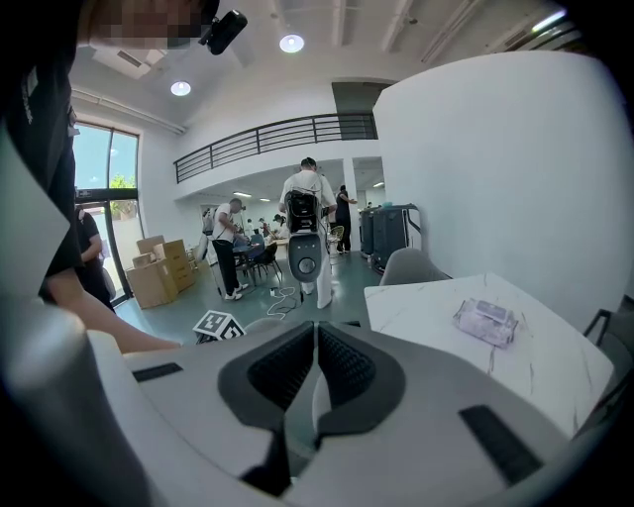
The distance from the camera to point column 322, row 162 is 3.4 m.
Relative to the camera, the table located at column 435, row 306 sits at a depth of 0.4 m.
Between the table located at column 435, row 306 and point column 210, row 158, the distance is 5.2 m.
In camera coordinates, point column 210, row 158 has a depth of 3.3 m.
The camera is separated from point column 355, row 281 by 2.2 m.
